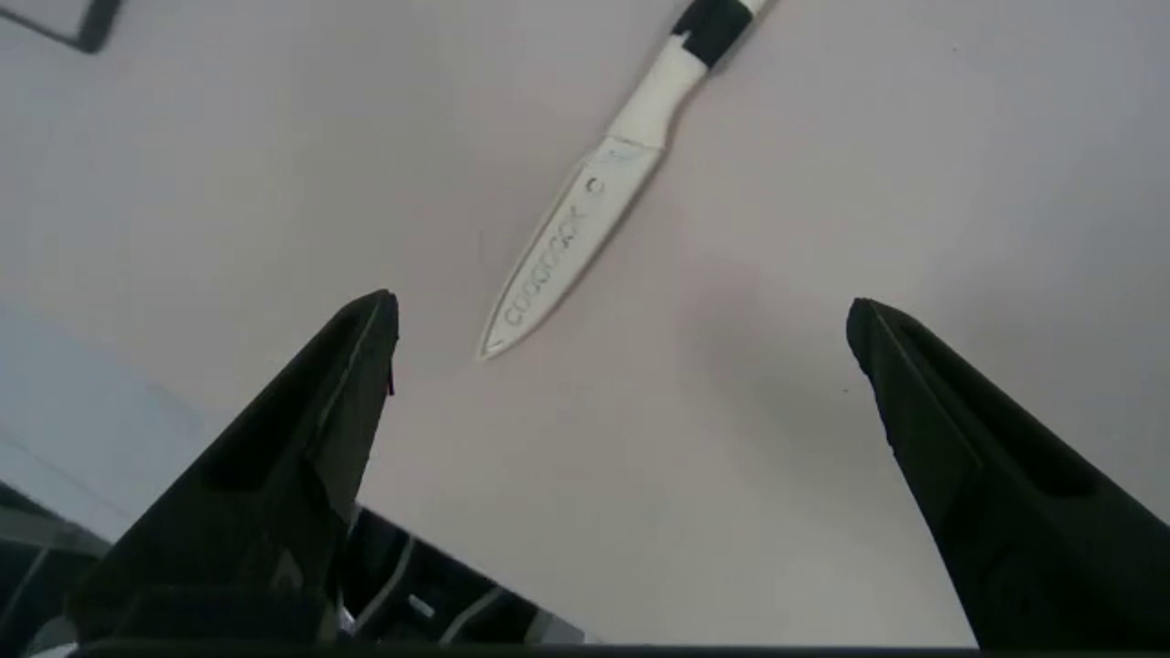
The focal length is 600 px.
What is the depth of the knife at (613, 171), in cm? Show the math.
Real span ≈ 3.0 cm
Edge pixels: (590, 155), (642, 191)
Span in the image = √((642 − 590)² + (191 − 155)²) = 63 px
Distance = focal length × real span / span in the image = 600 × 3.0 / 63 = 28.6 cm
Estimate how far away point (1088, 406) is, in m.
0.230
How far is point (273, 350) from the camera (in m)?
0.311
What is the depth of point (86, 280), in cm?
34.0
